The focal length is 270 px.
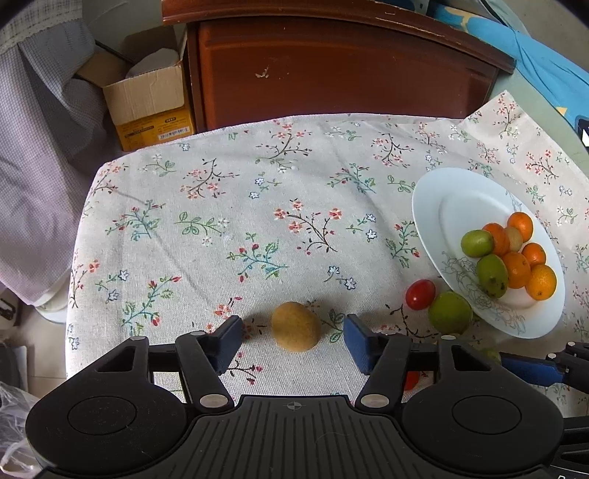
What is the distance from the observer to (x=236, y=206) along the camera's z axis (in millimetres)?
228

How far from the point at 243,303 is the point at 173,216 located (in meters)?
0.101

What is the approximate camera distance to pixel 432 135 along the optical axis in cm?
33.8

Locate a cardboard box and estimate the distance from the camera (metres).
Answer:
[147,99], 0.318 metres

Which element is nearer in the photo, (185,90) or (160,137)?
(185,90)

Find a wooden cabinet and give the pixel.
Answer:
(331, 66)

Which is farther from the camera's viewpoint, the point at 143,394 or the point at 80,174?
the point at 80,174

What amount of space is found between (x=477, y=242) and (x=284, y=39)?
26.4 cm

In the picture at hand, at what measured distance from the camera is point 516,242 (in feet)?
0.667

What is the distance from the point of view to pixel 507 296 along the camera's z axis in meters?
0.188

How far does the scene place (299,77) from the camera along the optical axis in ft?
0.849

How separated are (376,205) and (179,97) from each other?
32.7 centimetres

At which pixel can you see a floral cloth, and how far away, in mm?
(221, 221), 217 mm

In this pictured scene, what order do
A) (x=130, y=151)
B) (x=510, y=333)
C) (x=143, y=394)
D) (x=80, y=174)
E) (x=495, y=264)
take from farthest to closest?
(x=130, y=151) > (x=80, y=174) > (x=495, y=264) > (x=510, y=333) > (x=143, y=394)

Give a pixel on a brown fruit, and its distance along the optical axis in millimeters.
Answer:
[296,326], 148 millimeters

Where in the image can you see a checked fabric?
(36, 147)

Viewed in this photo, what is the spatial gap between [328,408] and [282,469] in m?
0.021

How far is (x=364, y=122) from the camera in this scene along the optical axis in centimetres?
31.0

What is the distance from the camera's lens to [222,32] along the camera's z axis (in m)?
0.193

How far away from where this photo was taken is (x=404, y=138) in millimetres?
305

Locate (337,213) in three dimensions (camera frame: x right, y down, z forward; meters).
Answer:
(0.035, -0.035, 0.228)

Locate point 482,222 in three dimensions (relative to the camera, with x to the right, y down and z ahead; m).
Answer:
(0.197, -0.034, 0.240)
